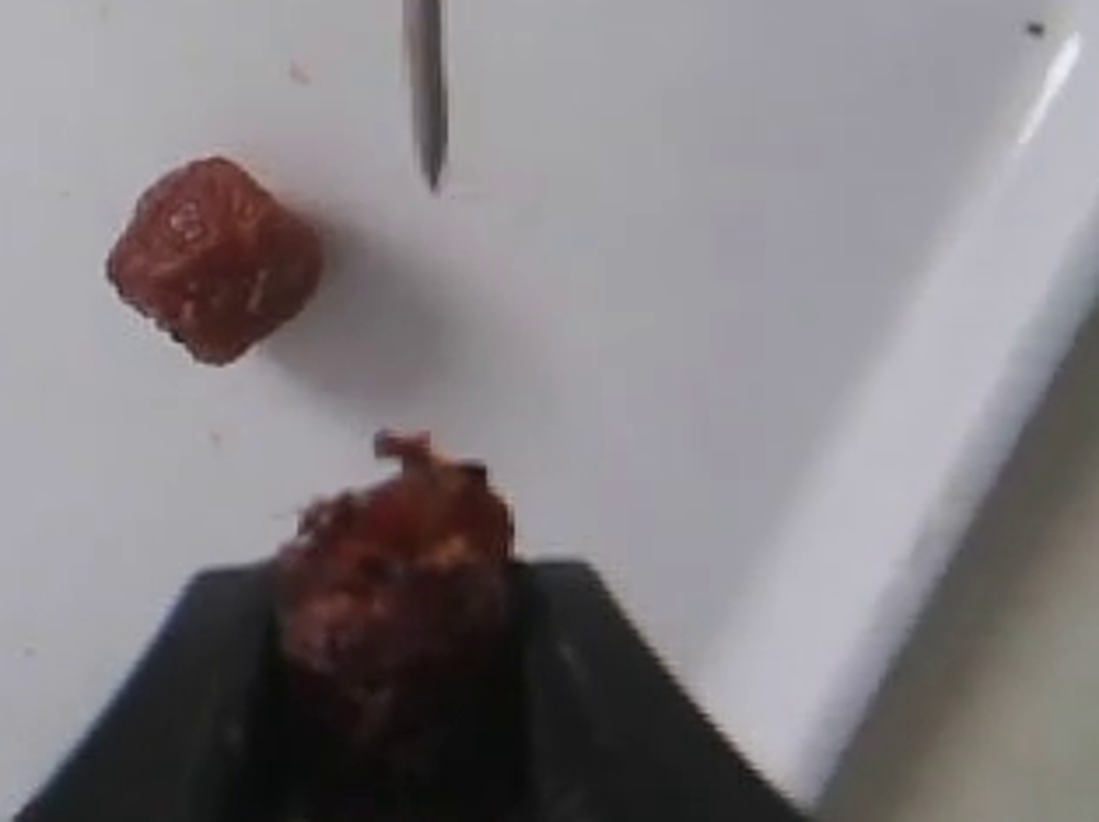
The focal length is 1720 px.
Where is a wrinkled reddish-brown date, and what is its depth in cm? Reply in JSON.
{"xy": [215, 260], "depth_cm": 21.9}
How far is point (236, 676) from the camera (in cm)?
9.8
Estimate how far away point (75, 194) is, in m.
0.25
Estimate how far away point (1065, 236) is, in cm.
21.4
